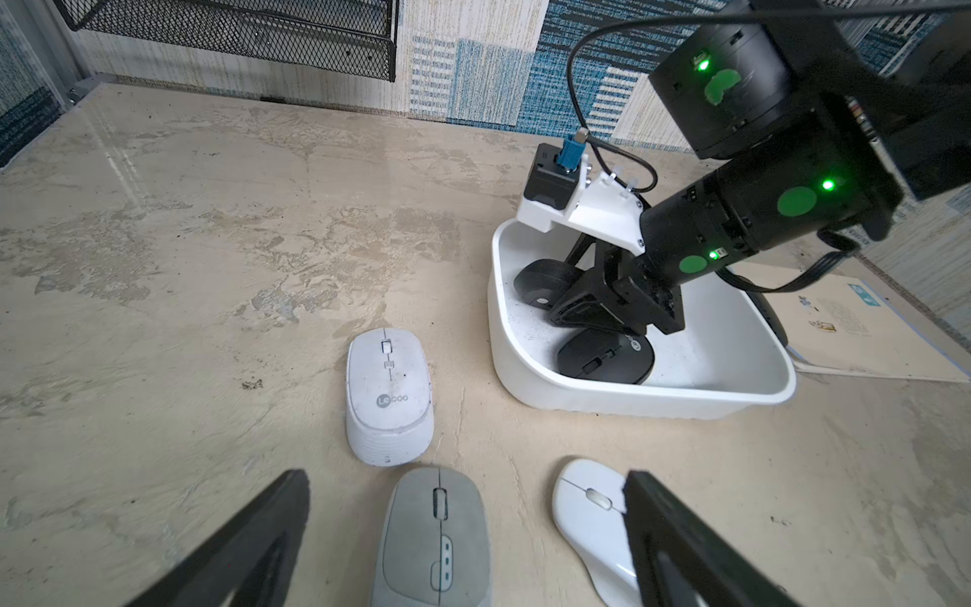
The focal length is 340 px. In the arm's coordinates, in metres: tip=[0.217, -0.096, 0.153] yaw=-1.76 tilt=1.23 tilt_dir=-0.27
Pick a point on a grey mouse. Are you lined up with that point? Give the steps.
Grey mouse: pixel (436, 540)
Spot straight below the gripper: (426, 553)
Gap right in the picture ≈ 0.005 m
Gap up in the picture ≈ 0.006 m
Picture right, in the arm's axes = (cos(yaw), sin(yaw)) = (cos(-1.76), sin(-1.76)) = (-0.188, -0.982)
Picture up, in the arm's axes = (-sin(yaw), cos(yaw)) = (0.982, -0.188)
Move = gap right × picture right + gap up × picture up = 0.005 × (-0.188, -0.982) + 0.006 × (0.982, -0.188) = (0.005, -0.006) m
Target = tip + move = (0.217, -0.096) + (0.005, -0.006) = (0.222, -0.102) m
Distance to move = √(0.005² + (-0.006)²) = 0.008 m
Lined up (within 0.02 m)? 0.008 < 0.02, so yes
